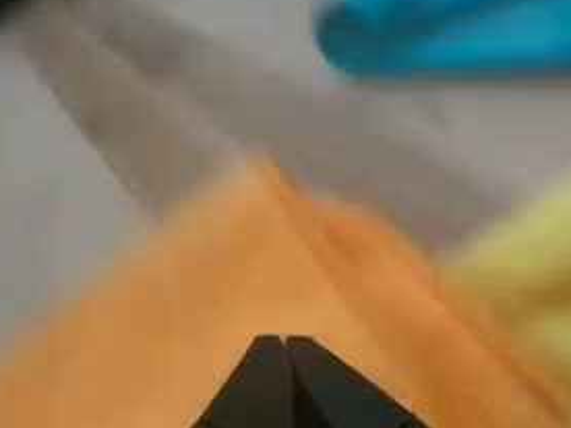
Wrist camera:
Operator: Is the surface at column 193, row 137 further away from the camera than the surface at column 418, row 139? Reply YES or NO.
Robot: YES
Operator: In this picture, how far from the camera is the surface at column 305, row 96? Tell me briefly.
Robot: Roughly 0.272m.
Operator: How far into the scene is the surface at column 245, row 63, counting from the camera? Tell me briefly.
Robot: Roughly 0.312m.
